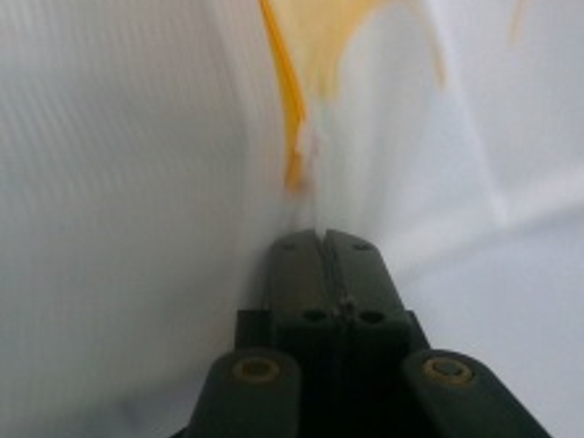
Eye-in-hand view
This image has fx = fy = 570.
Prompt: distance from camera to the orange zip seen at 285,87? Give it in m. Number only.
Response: 0.108

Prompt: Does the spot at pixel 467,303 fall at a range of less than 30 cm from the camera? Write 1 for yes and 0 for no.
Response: 1

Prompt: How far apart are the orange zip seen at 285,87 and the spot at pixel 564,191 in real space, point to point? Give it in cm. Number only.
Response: 9.2

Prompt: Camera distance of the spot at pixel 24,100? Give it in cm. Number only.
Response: 8.9

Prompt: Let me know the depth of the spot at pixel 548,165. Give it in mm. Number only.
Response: 152

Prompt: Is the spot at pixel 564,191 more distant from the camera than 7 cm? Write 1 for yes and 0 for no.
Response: 1

